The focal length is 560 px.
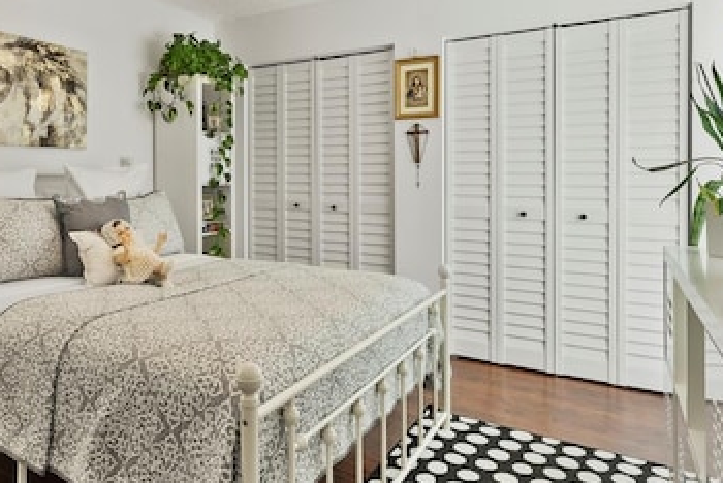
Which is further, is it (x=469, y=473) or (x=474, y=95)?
(x=474, y=95)

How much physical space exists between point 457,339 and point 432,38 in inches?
79.7

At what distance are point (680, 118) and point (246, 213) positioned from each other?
2.95 meters

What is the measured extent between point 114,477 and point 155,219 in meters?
1.64

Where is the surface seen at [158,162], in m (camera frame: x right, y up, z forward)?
(-1.53, 0.59, 3.91)

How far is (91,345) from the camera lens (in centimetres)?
162

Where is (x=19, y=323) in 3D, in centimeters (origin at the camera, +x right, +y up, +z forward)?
(-118, -29, 177)

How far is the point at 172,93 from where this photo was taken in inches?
150

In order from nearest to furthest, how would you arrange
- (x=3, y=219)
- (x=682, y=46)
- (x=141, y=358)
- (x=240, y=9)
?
(x=141, y=358) < (x=3, y=219) < (x=682, y=46) < (x=240, y=9)

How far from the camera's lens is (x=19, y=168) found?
286cm

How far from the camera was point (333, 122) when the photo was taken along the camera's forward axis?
4.20m

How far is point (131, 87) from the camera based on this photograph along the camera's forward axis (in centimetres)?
362

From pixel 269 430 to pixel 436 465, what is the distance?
1.22m

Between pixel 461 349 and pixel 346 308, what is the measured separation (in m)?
2.11

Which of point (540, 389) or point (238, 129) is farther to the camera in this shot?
point (238, 129)

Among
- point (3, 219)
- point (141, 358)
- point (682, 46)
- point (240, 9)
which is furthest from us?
point (240, 9)

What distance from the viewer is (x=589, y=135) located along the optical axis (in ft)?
11.7

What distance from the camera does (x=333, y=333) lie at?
190cm

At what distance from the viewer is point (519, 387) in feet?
11.6

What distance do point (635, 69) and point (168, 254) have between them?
113 inches

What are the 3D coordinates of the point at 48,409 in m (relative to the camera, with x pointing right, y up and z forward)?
(-0.98, -0.53, 1.65)

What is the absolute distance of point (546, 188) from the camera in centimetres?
367

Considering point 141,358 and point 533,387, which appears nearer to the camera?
point 141,358
